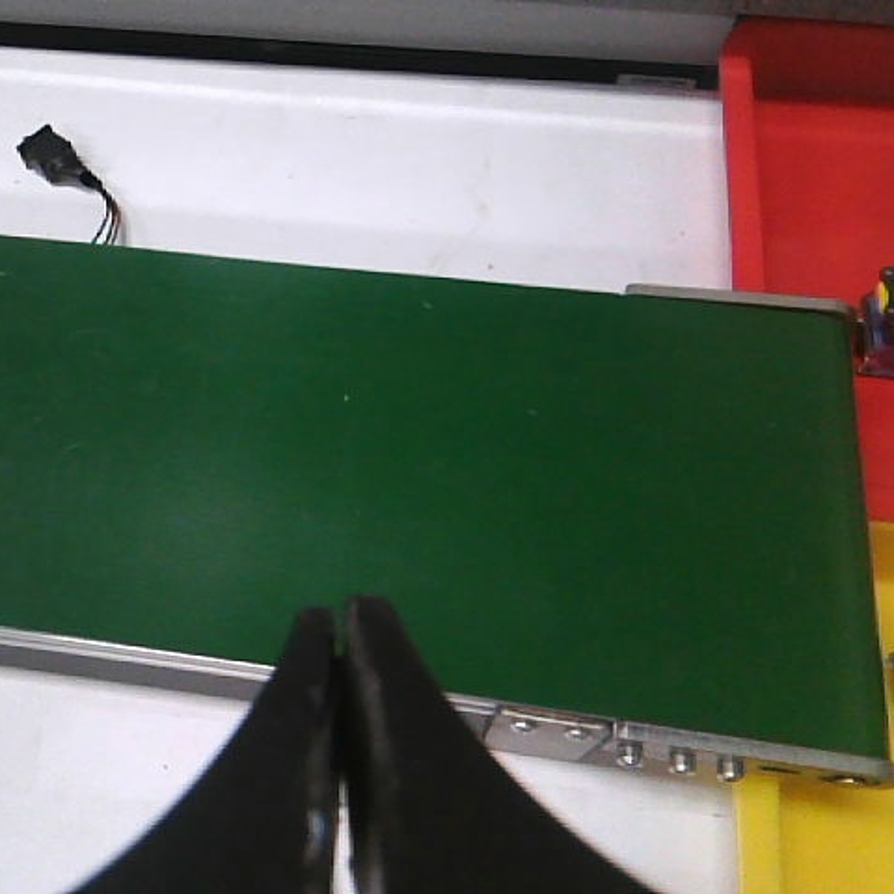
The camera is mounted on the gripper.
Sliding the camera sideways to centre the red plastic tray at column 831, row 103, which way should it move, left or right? right
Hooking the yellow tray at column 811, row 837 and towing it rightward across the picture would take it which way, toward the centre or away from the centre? away from the centre
